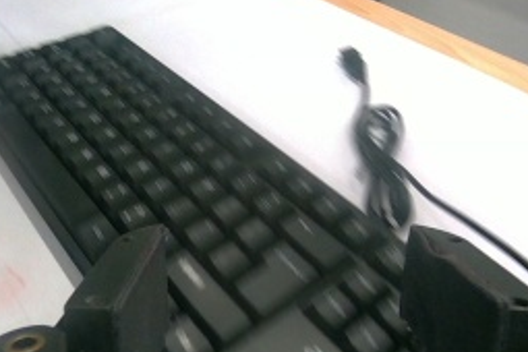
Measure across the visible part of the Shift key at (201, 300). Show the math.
Real size ~ 1.6 cm
Edges: (190, 311), (218, 286)
Size in pixels = sqrt((218 - 190)**2 + (311 - 286)**2) = 38 px
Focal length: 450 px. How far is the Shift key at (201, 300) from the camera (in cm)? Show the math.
Depth = focal length * real size / size in pixels = 450 * 1.6 / 38 = 18.9 cm
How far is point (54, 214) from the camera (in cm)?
22.3
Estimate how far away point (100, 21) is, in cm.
40.6
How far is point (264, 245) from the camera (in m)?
0.207
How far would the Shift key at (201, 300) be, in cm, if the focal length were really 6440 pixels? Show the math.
Depth = focal length * real size / size in pixels = 6440 * 1.6 / 38 = 271.2 cm
